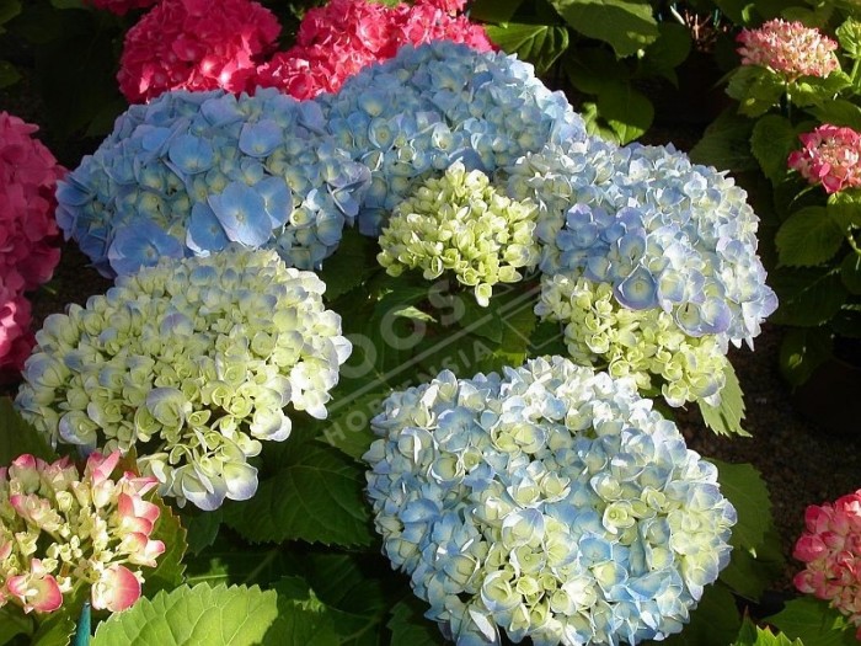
Camera-to-spot at (102, 400) range? 676 millimeters
What is the distance between the camera and the white hydrangea flower head located at (187, 368)? 670 millimeters
Judging from the image, how far is the spot at (626, 309) from the white hydrangea flower head located at (187, 368)? 228 millimeters
Distance of the pink hydrangea flower head located at (789, 49) from the lens? 1238 millimeters
How much distance separates the camera from the blue hydrangea flower head located at (214, 180)? 792 millimeters
Pick the nearer of the green leaf located at (193, 618) and the spot at (626, 309). the green leaf located at (193, 618)
